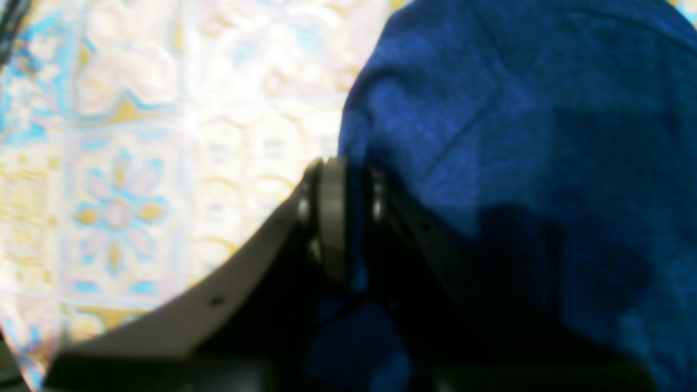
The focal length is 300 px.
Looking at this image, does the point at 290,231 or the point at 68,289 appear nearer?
the point at 290,231

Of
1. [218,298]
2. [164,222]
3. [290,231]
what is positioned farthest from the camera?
[164,222]

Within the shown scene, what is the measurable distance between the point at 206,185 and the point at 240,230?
2.4 cm

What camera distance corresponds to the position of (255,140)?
0.123m

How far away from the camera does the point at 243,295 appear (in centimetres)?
5.8

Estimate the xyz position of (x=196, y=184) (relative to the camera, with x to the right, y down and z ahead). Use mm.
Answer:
(-66, -5, 129)

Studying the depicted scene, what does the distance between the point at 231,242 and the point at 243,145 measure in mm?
41

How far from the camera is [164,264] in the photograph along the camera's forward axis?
13.4cm

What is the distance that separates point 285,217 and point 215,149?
6.1 centimetres

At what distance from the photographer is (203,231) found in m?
0.129

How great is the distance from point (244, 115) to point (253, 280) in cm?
8.4

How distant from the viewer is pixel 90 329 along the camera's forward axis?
5.85 inches

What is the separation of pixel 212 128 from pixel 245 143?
1.8 centimetres

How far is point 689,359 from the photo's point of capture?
0.088 m

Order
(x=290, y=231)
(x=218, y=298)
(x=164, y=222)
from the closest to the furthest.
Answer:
(x=218, y=298) → (x=290, y=231) → (x=164, y=222)

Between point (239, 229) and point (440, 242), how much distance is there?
0.277 feet

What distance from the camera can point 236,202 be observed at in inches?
4.90

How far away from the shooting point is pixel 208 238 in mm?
128

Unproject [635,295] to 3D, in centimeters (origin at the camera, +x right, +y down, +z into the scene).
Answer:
(8.4, 2.9, 8.7)

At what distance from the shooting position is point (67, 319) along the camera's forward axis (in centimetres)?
15.2

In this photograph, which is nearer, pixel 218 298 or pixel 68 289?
pixel 218 298

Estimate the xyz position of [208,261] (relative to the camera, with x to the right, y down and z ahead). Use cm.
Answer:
(-6.1, 2.8, 12.9)
